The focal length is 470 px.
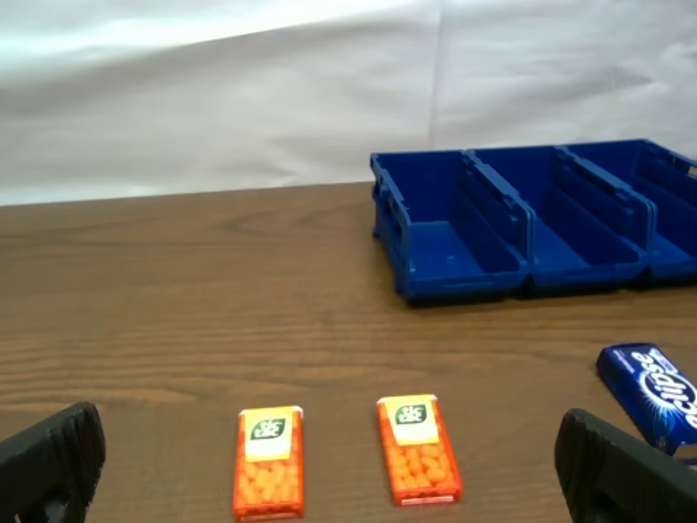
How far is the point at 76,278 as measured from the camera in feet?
1.42

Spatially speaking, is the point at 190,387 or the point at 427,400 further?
the point at 190,387

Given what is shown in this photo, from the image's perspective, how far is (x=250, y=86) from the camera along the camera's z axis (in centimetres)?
54.0

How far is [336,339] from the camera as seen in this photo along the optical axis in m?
0.36

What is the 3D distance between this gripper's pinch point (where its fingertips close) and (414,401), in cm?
21.1

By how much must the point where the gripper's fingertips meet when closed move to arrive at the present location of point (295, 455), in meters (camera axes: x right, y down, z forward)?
(-0.024, 0.073, 0.166)

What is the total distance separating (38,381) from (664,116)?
76.6cm

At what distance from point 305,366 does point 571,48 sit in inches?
19.80

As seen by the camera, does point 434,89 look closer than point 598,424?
No

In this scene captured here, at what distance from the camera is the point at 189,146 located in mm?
564

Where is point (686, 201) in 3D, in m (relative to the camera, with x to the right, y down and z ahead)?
(0.316, -0.056, 0.459)

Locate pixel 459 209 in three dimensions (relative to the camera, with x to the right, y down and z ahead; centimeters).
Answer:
(11.2, -5.2, 48.8)

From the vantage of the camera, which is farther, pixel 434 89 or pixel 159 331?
pixel 434 89

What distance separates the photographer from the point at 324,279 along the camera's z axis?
0.43m

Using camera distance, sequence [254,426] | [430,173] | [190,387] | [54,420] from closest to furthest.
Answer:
[54,420] → [254,426] → [190,387] → [430,173]

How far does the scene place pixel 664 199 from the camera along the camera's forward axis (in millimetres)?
483

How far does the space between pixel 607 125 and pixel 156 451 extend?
2.134 feet

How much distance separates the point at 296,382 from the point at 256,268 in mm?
156

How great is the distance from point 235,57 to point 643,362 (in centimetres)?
48.1

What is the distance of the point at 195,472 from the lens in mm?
266

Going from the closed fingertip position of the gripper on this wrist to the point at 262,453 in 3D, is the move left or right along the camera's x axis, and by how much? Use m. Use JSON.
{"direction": "left", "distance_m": 0.043}

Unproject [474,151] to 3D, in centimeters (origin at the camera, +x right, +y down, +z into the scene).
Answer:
(12.8, -11.2, 49.0)

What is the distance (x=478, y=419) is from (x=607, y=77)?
0.50 meters

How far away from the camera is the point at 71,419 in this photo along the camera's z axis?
0.09 m

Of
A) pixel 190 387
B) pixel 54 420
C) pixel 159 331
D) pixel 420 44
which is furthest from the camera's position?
pixel 420 44

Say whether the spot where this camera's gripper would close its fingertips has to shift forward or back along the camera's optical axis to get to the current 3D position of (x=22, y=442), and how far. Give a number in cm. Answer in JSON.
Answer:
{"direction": "back", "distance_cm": 2.1}

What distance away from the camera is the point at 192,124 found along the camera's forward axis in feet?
1.81
